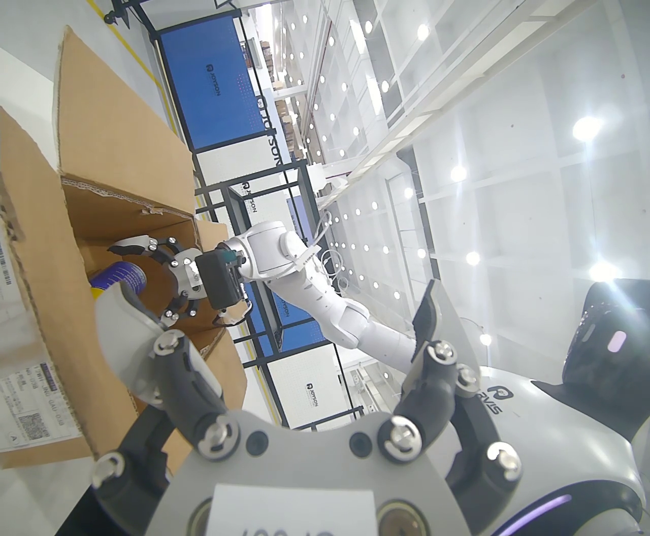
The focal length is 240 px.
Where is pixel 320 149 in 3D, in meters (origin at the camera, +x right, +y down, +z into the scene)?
(0.255, -3.276, 6.446)

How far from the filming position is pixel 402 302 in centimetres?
618.1

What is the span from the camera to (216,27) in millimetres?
2730

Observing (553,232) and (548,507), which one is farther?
(553,232)

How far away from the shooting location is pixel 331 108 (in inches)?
221.92

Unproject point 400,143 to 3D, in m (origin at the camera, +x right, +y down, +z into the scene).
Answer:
(1.796, -2.582, 4.778)

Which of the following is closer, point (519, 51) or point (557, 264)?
point (519, 51)

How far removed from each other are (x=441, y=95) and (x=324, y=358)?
13.622ft

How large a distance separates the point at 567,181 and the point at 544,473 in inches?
159.35

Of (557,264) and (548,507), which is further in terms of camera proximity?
(557,264)

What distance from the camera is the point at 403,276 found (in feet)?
19.204

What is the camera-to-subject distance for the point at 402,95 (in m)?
4.153

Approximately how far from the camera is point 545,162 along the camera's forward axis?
2.915 meters

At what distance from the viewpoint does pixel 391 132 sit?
432.2 centimetres

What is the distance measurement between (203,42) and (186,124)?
1.008 m

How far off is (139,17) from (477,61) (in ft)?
13.018

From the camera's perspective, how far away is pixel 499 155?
3402 millimetres

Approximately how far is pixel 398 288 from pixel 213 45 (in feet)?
19.081

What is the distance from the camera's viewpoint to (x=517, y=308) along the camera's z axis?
3751 mm

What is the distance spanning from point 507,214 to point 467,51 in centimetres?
225.2

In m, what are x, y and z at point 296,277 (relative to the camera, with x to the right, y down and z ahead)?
(-0.026, 0.009, 0.457)

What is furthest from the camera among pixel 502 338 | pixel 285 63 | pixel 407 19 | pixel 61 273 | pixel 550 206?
pixel 285 63

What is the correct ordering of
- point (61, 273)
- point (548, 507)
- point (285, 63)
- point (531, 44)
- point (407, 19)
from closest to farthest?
point (61, 273) < point (548, 507) < point (531, 44) < point (407, 19) < point (285, 63)
